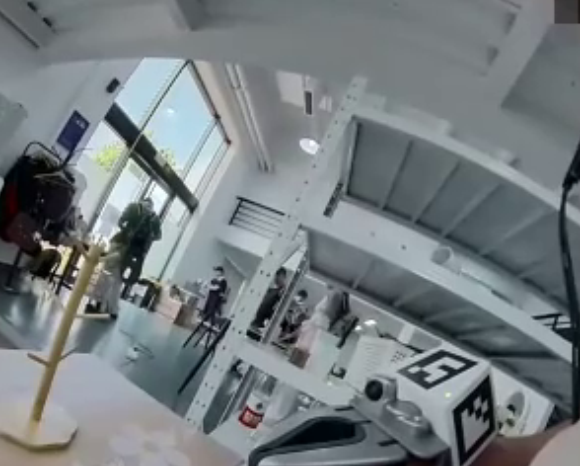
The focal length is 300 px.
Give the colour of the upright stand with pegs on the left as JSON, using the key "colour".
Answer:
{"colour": "yellow"}
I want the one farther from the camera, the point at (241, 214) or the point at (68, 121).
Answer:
The point at (241, 214) is more distant.
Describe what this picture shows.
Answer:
A tilted wide-angle view of a bright, high-ceilinged indoor space shows several people in the background, tall windows, metal shelving, and a table with a pegged stand in the foreground.
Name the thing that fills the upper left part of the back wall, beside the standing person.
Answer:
It is a tall window with dark framing.
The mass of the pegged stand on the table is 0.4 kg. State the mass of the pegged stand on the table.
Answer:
The pegged stand has a mass of 0.4 kg.
